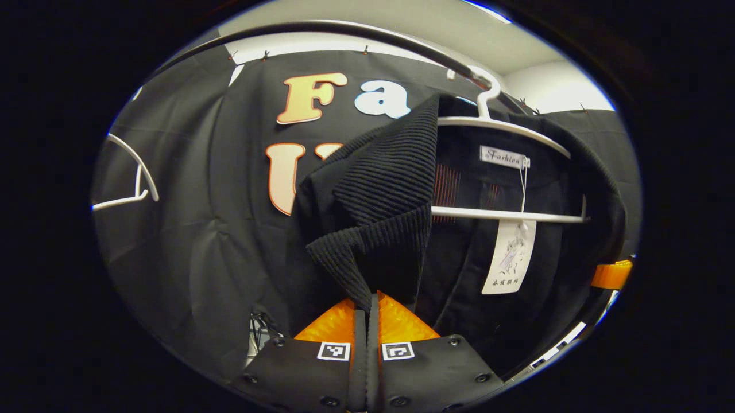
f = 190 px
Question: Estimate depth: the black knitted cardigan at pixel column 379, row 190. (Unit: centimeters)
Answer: ~11.6 centimeters

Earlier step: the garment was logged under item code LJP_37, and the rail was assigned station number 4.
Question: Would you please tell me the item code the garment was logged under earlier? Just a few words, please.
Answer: Item code LJP_37

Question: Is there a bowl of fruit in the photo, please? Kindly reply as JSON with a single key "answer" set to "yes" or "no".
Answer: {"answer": "no"}

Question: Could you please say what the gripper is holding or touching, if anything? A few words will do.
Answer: The black ribbed garment

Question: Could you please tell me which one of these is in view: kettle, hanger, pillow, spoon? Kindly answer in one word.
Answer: Hanger

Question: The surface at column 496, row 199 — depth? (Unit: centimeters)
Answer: ~14.3 centimeters

